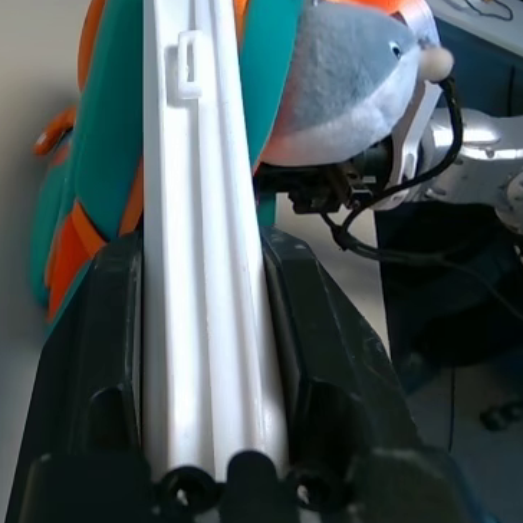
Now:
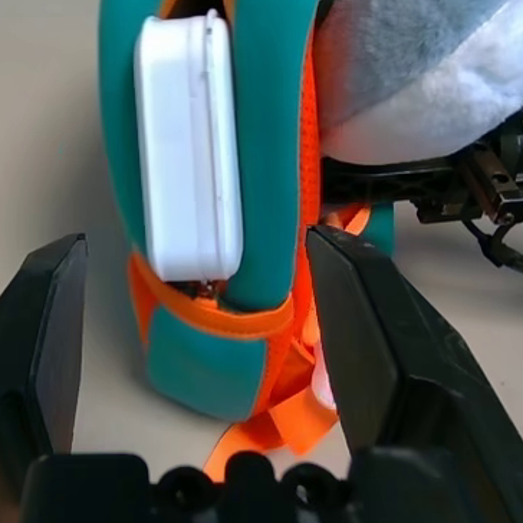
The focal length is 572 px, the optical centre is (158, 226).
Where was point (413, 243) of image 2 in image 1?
hidden
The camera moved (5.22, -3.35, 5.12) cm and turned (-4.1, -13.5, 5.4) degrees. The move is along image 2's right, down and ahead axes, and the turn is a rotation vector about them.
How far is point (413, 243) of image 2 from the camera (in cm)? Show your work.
In image 1: hidden, so can't triangulate
Depth ≈ 41.2 cm
